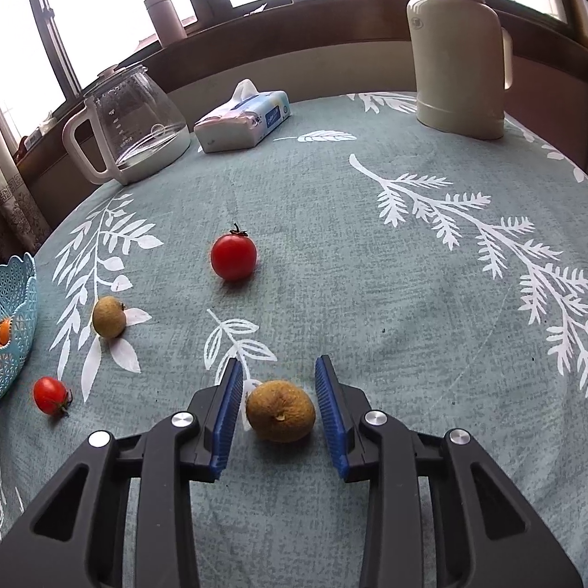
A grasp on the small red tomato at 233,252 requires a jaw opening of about 3 cm.
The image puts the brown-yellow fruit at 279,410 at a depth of 10 cm.
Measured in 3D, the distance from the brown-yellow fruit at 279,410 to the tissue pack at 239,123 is 33 cm.
